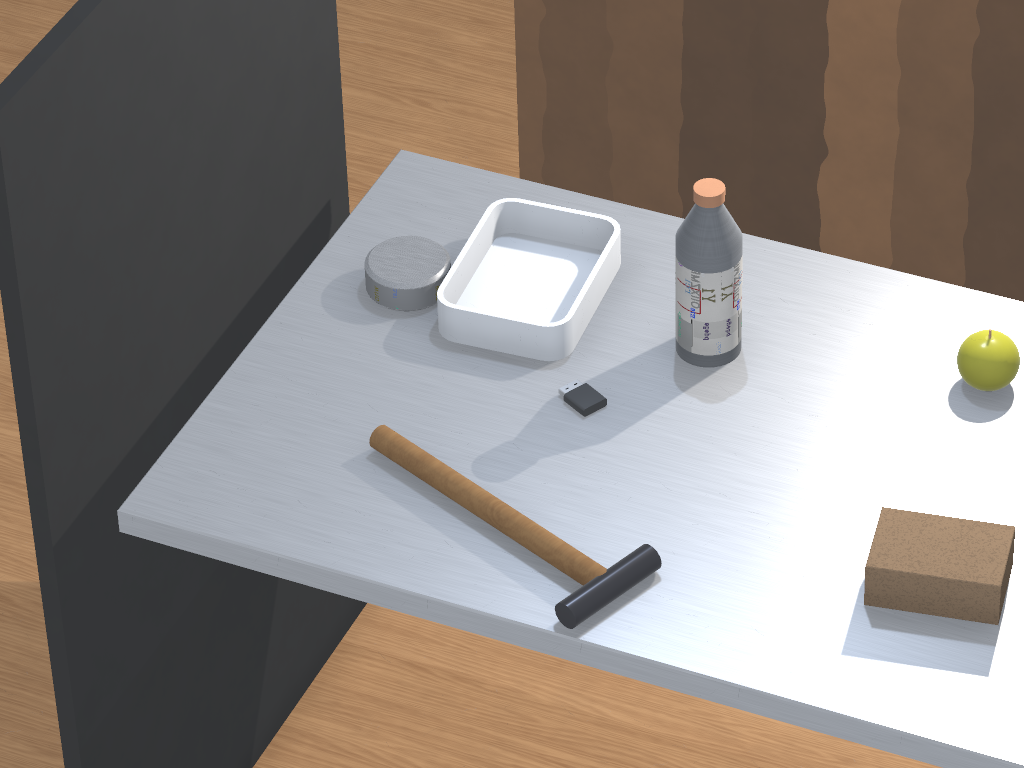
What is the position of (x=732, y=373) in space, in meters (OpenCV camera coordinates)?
(0.212, -0.010, 3.900)

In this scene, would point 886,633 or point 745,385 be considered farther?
point 745,385

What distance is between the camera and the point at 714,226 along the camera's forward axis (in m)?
3.817

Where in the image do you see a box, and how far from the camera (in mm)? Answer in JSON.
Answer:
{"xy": [939, 565], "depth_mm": 3608}

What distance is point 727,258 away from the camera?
150.78 inches

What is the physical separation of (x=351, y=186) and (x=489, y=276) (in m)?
1.251

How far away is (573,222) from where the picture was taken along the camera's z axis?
404.2 centimetres

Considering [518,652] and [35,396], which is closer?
[35,396]

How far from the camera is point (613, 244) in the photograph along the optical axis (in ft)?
13.104

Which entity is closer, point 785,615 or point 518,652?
point 785,615

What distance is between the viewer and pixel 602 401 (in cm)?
386.0

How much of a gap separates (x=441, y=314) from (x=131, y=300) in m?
0.305

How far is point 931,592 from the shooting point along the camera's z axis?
3.610 metres

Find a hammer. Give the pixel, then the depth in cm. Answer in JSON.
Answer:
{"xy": [525, 532], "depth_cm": 369.4}

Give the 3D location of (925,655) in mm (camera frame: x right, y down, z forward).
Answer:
(365, 240, 3587)

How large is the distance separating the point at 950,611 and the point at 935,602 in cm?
1.6

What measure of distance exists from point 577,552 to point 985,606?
370 millimetres

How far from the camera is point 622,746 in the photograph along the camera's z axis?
14.564 feet

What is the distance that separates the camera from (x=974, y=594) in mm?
3598
